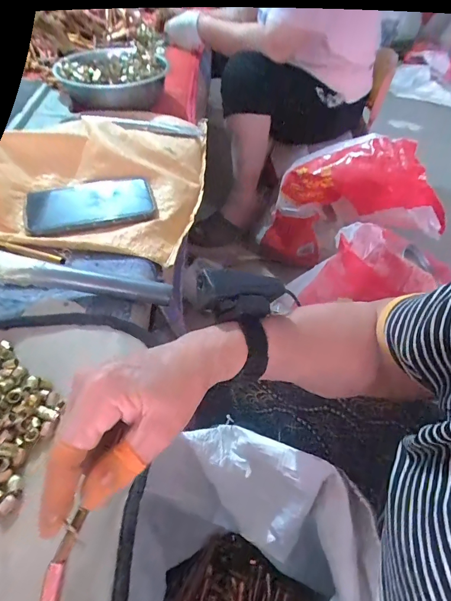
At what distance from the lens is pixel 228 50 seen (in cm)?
109.9

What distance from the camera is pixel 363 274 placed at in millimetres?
507

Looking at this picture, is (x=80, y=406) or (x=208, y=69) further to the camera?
(x=208, y=69)

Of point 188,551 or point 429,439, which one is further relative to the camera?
point 188,551

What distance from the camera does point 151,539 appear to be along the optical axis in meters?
0.394

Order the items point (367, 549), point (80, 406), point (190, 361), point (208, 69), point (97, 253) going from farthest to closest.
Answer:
point (208, 69)
point (97, 253)
point (367, 549)
point (190, 361)
point (80, 406)

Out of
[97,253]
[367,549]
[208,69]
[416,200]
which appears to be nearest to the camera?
[367,549]

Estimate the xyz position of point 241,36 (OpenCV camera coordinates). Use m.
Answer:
(0.045, -0.725, 0.979)

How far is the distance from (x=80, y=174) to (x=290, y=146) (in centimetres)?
83.6

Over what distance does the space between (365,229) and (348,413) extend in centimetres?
28.2

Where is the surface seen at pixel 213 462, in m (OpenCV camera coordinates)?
(-0.012, 0.163, 0.358)

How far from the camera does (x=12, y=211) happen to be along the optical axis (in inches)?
17.97

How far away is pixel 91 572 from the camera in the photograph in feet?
0.794

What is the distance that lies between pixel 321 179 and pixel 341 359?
0.613m

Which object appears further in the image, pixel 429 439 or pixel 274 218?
pixel 274 218

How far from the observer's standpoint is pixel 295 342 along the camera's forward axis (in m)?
0.304

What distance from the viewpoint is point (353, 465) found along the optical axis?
1.188ft

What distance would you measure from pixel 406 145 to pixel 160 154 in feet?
1.659

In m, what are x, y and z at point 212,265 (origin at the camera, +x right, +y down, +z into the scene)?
(-0.041, -0.113, 1.151)

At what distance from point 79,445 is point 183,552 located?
40.0 centimetres

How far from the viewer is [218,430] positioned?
0.378m

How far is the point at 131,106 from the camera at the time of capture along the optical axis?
2.152 feet

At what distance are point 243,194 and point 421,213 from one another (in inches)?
20.91
